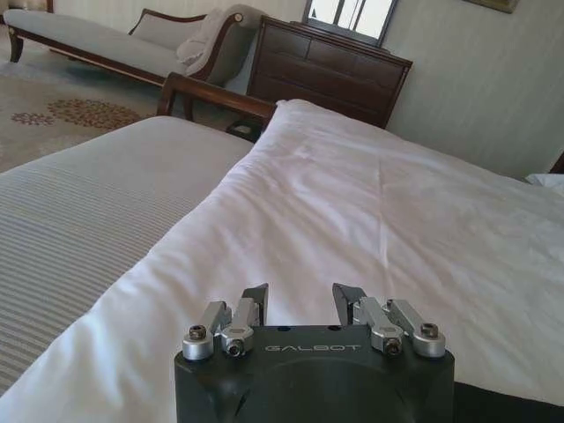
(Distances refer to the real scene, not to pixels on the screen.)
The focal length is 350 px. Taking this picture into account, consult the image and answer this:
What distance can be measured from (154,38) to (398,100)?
2.25 m

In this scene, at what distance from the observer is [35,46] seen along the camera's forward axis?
133.55 inches

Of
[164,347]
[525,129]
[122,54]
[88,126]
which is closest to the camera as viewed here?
[164,347]

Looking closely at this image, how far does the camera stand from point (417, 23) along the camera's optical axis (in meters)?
2.79

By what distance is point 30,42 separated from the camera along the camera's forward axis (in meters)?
3.40

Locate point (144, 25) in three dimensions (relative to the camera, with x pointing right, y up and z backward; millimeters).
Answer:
(-1255, 1706, -3087)

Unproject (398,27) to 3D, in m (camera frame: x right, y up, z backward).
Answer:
(0.940, 1.544, -2.826)

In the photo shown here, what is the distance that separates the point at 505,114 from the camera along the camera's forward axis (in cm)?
295.0

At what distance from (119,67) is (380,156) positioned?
248.6cm

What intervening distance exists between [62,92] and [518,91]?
3.60 metres

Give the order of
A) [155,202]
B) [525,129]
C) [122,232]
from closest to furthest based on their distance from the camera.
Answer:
[122,232] < [155,202] < [525,129]

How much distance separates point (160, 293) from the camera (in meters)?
0.35

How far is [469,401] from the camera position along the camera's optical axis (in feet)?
1.05

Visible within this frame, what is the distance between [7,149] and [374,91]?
233.1 cm

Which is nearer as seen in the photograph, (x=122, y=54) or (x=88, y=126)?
(x=88, y=126)

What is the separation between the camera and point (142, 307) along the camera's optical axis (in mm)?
329

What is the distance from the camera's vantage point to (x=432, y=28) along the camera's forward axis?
278.6 centimetres

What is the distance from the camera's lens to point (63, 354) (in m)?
0.28

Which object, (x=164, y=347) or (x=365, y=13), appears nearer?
(x=164, y=347)

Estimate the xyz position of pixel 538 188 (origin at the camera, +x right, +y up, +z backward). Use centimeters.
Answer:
(96.3, 10.6, -130.6)

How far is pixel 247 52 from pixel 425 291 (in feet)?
9.63

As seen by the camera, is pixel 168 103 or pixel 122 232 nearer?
pixel 122 232

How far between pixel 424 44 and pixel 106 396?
3.28m
